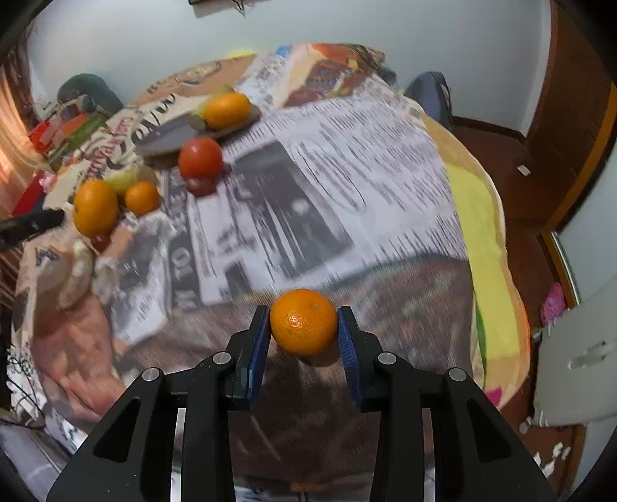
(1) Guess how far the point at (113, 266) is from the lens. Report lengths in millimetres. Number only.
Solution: 170
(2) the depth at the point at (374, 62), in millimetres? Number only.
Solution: 464
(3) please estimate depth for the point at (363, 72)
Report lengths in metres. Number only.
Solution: 0.391
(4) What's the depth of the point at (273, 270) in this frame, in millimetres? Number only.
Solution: 161
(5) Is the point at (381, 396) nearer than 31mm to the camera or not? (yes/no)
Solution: No
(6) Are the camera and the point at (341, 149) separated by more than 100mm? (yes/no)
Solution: Yes
